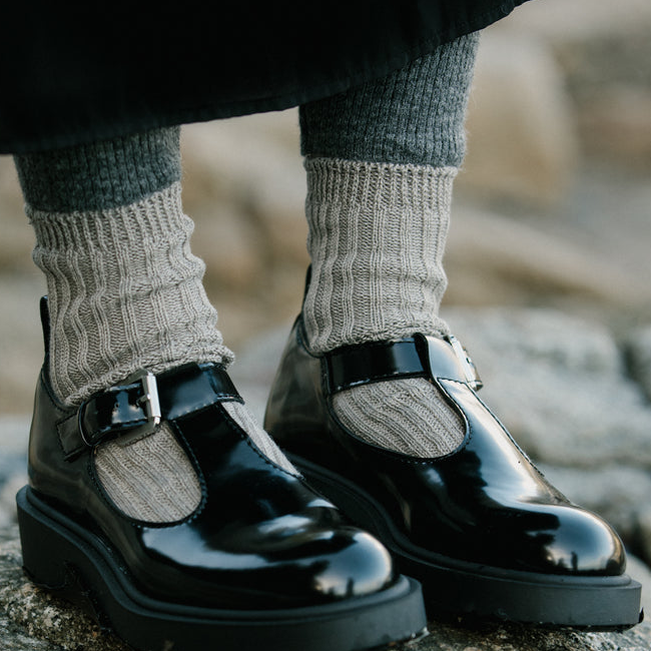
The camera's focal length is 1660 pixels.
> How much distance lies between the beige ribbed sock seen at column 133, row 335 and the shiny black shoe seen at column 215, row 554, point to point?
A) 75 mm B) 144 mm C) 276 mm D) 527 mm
B
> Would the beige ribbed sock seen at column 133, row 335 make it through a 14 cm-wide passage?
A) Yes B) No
A
